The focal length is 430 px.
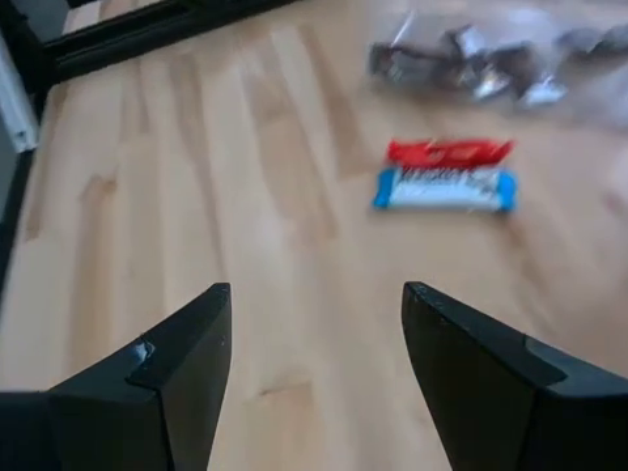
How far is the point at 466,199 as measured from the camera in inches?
11.37

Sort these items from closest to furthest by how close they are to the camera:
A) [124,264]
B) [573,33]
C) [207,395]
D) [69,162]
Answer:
[207,395] < [124,264] < [573,33] < [69,162]

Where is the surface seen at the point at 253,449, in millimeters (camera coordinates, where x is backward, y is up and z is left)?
(-238, -120, 34)

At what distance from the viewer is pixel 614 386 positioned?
0.210 feet

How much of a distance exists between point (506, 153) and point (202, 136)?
0.842ft

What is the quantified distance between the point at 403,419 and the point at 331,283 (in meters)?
0.093

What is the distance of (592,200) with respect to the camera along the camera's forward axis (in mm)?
286

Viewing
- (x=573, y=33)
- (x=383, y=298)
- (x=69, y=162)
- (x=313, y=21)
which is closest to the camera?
(x=383, y=298)

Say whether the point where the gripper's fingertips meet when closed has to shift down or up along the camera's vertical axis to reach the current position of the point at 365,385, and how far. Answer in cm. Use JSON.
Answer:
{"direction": "down", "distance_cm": 6.8}

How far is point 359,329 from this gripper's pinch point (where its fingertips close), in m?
0.162

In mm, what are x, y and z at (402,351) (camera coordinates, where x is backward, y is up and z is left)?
(-254, -67, -51)

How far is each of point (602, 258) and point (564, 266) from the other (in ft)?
0.072

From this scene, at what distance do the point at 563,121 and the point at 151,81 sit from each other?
39.8cm

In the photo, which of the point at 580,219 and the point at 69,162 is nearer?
the point at 580,219

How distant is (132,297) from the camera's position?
308 millimetres

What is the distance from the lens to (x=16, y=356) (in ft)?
0.973

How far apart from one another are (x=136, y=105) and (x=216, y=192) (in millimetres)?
173

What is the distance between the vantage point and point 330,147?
355 millimetres

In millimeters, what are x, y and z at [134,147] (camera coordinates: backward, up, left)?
(-403, 86, 175)

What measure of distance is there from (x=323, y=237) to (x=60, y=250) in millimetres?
224

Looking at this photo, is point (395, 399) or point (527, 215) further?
point (527, 215)

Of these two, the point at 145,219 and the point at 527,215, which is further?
the point at 145,219

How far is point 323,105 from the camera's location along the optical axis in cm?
38.4

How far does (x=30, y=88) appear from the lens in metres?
0.475

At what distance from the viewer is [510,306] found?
25.7cm

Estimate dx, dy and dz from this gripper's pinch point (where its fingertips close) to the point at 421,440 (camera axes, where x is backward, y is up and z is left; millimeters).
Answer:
(-117, -89, -52)

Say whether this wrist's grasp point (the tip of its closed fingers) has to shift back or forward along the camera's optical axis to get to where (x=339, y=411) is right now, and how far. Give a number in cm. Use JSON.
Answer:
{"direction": "forward", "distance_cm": 13.2}
